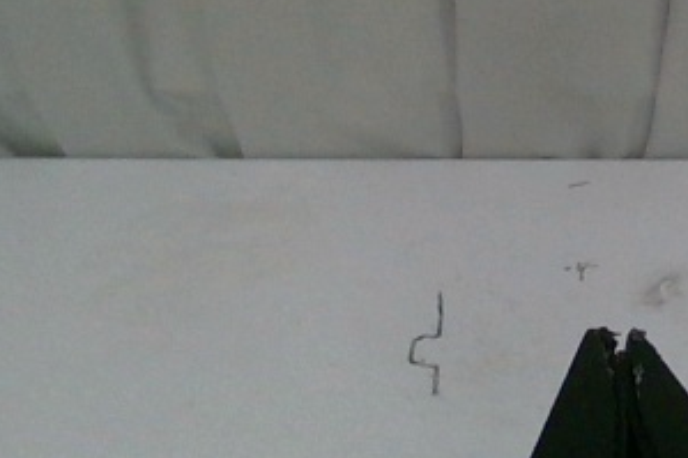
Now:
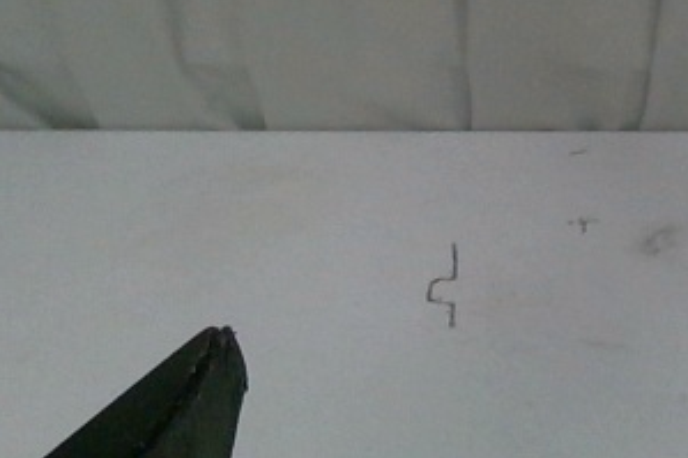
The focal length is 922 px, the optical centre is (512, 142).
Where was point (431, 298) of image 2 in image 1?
[413, 359]
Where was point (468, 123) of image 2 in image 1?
[459, 150]
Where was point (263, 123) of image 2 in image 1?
[239, 150]
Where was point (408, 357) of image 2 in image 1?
[385, 431]
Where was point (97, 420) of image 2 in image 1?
on the gripper
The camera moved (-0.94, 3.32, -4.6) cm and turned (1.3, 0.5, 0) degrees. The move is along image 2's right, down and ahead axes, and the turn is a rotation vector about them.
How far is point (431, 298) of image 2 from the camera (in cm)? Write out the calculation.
Same point in image 1: (413, 359)
Lens distortion: small
With the camera's turn undone = (413, 359) rotated by (-1.3, -0.5, 0) degrees = (404, 381)
Disparity in y = 381 - 298 = 83 px
Pixels from centre = 381 - 142 = 239 px
Depth = (focal length * move down - pixels from centre * move ahead) / disparity = (922 * 3.32 - 239 * (-4.6)) / 83 = (3061.04 - (-1099.4)) / 83 = 4160.44 / 83 = 50.1 cm
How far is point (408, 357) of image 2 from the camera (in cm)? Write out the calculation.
Same point in image 1: (385, 431)
Lens distortion: small
With the camera's turn undone = (385, 431) rotated by (-1.3, -0.5, 0) degrees = (376, 455)
Disparity in y = 455 - 357 = 98 px
Pixels from centre = 455 - 142 = 313 px
Depth = (focal length * move down - pixels from centre * move ahead) / disparity = (922 * 3.32 - 313 * (-4.6)) / 98 = (3061.04 - (-1439.8)) / 98 = 4500.84 / 98 = 45.9 cm
